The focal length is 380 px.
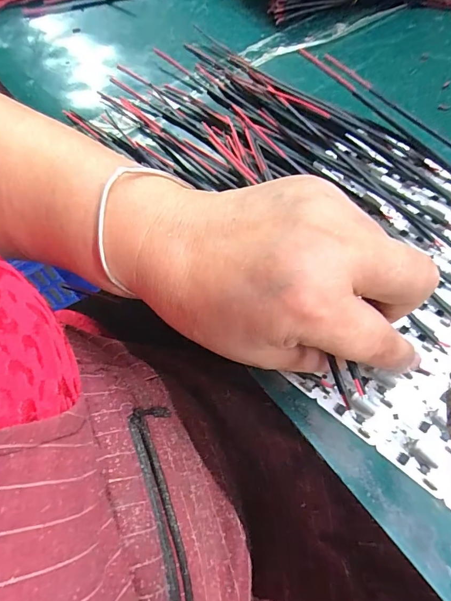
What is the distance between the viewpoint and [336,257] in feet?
0.463

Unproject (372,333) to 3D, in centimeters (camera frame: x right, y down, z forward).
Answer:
(5.9, 1.4, 15.2)

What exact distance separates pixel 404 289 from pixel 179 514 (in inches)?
6.44

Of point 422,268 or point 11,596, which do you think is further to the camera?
point 422,268

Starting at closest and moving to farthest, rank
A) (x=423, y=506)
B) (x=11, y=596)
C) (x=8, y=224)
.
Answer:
(x=11, y=596) → (x=423, y=506) → (x=8, y=224)

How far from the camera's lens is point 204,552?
0.208 meters

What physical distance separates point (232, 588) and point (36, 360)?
0.589ft

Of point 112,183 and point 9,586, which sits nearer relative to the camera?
point 9,586

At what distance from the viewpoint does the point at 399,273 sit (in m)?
0.146

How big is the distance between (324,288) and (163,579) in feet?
0.501

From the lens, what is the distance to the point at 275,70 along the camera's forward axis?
348mm

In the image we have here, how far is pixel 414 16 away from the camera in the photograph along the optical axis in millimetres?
374

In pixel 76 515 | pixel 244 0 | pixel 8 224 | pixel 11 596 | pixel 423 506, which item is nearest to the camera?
pixel 11 596

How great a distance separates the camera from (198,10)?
40.0cm

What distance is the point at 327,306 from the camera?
141 mm

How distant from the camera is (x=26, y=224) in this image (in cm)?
19.7

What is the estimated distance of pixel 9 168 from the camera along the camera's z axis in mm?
196

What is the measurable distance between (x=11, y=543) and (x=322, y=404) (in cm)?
14.2

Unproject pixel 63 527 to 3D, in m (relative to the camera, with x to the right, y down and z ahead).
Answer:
(-0.053, 0.075, 0.124)

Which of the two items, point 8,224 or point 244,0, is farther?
point 244,0

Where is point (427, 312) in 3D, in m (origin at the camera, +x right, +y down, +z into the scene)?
(0.116, 0.008, 0.217)

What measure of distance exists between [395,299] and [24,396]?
147 millimetres

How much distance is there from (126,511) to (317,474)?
0.512 feet
